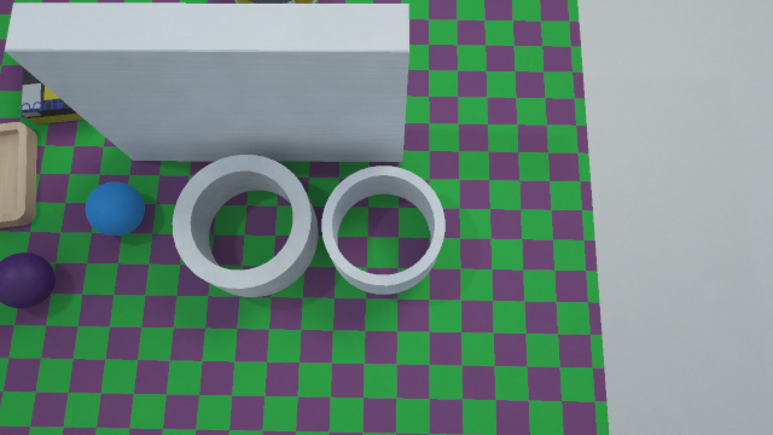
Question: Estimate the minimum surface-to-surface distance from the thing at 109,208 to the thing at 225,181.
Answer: 1.4 inches.

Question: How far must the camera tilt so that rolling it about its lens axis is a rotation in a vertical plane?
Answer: 75°.

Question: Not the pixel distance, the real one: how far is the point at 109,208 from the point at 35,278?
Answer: 2.9 inches.

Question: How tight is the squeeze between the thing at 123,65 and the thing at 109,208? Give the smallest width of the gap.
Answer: 1.0 inches.

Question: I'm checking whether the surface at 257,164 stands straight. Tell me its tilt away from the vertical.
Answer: 89°.

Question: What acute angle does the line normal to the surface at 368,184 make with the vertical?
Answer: 90°.

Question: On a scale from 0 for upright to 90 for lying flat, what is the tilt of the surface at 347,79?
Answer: 0°.

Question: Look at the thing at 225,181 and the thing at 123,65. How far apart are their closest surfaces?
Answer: 0.5 inches.

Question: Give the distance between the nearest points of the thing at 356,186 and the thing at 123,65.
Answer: 0.8 inches.

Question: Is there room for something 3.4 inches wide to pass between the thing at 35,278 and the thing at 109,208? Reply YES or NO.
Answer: NO.

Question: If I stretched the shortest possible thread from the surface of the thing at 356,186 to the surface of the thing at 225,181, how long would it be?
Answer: 0.3 inches.

